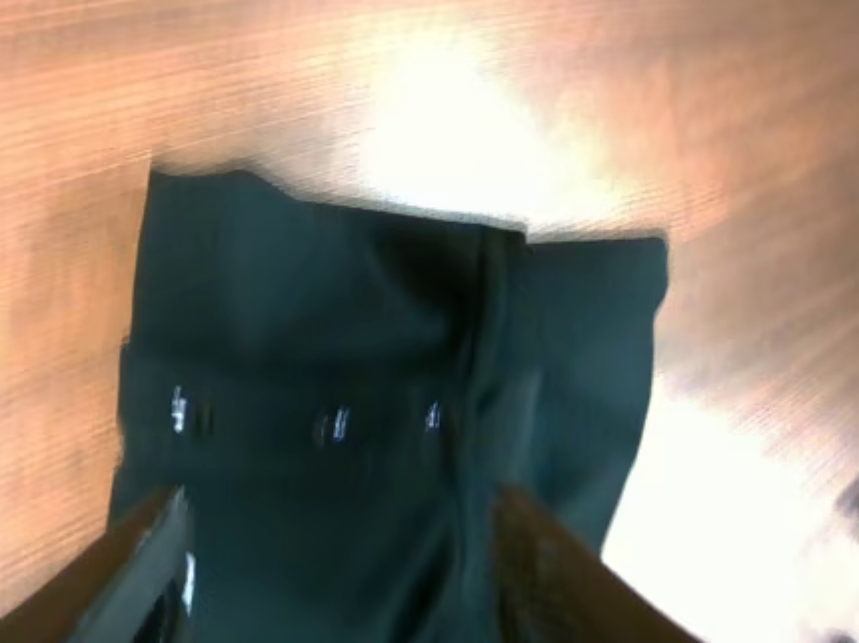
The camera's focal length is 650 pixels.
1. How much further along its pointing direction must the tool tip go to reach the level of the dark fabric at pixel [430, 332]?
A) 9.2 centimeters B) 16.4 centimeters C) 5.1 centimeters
B) 16.4 centimeters
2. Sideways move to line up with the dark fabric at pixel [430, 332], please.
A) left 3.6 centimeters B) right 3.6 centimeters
B) right 3.6 centimeters
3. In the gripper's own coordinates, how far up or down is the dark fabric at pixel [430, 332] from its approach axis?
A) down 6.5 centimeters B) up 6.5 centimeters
A) down 6.5 centimeters
